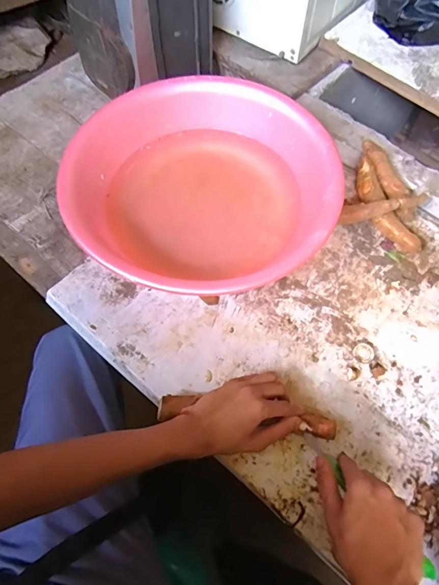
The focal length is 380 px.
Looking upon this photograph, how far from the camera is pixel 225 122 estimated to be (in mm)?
702

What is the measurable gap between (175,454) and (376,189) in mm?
533

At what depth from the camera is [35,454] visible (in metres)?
0.355

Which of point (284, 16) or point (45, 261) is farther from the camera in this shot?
point (284, 16)

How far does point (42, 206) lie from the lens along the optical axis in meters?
0.689

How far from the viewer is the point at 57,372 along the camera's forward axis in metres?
0.592

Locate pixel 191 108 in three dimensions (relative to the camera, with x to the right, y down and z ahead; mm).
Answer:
(-50, -334, 687)

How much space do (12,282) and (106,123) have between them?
83.2 centimetres

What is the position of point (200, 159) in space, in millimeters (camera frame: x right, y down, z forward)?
(-35, -247, 702)

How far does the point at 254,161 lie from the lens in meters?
0.687

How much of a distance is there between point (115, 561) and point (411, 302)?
0.545 metres

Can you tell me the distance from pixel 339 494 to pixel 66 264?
51.4 centimetres

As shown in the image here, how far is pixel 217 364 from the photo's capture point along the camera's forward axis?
0.552 meters

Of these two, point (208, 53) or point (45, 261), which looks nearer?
point (45, 261)

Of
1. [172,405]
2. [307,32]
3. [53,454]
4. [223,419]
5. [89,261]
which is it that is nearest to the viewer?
[53,454]

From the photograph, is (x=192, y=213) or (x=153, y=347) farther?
(x=192, y=213)

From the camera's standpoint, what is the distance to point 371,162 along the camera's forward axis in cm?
68.7

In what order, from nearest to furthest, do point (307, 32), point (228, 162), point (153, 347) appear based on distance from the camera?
point (153, 347) → point (228, 162) → point (307, 32)

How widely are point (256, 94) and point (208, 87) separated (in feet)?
0.283

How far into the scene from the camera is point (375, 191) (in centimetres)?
65.5

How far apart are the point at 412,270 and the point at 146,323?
44.4 cm

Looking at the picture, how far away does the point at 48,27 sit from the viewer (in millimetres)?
1898

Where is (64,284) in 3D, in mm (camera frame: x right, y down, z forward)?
(-250, -13, 611)
